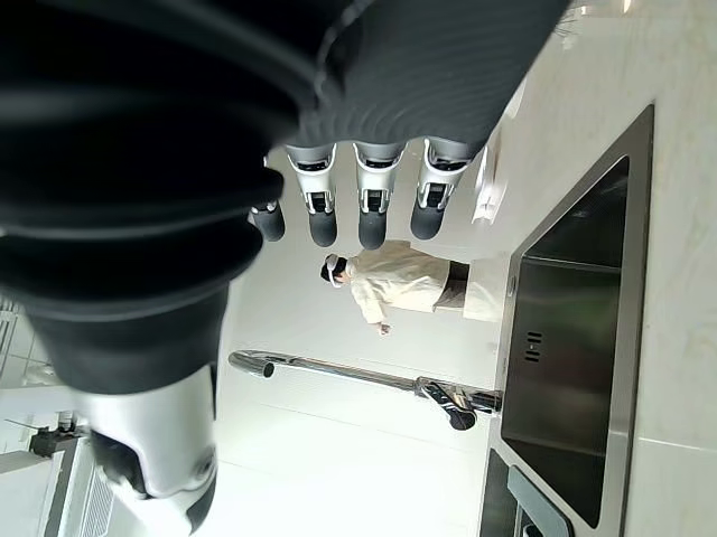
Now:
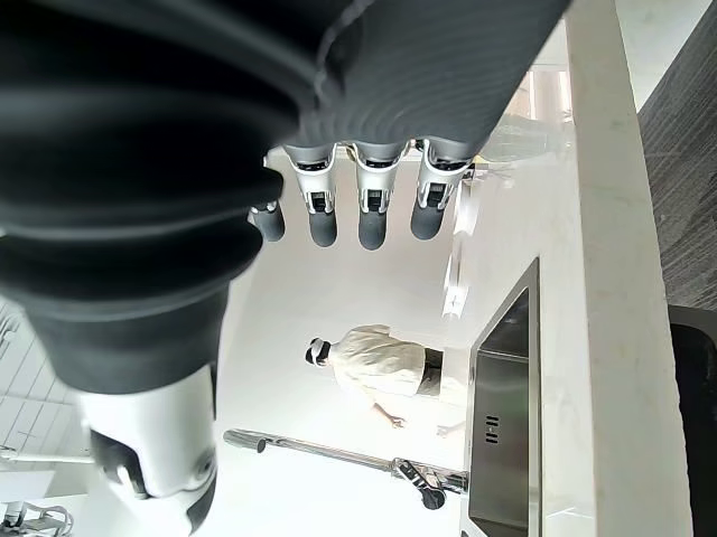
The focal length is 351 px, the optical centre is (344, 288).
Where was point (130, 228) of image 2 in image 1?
on the gripper
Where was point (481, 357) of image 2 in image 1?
[525, 265]
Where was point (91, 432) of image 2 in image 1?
on the gripper
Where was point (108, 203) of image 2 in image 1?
on the gripper
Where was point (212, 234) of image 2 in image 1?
on the gripper
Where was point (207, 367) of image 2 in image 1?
on the gripper
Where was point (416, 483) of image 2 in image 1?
[444, 403]
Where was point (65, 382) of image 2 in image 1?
on the gripper
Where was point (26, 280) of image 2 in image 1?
on the gripper
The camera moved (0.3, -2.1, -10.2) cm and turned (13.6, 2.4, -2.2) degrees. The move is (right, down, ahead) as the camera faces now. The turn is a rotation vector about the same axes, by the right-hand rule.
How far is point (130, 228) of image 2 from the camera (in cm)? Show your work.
Same point in image 1: it moves with the camera, so can't triangulate
Depth ≈ 5.0 cm
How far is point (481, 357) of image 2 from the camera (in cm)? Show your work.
Same point in image 1: (525, 265)
Lens distortion: small
With the camera's turn undone = (525, 265) rotated by (-13.6, -2.4, 2.2) degrees = (508, 355)
Disparity in x = 508 - 481 = 27 px
Pixels from centre = 508 - 344 = 164 px
Depth = (focal length × move right - pixels from centre × move ahead) / disparity = (351 × 0.3 - 164 × (-10.2)) / 27 = (105.3 - (-1672.8)) / 27 = 1778.1 / 27 = 65.9 cm
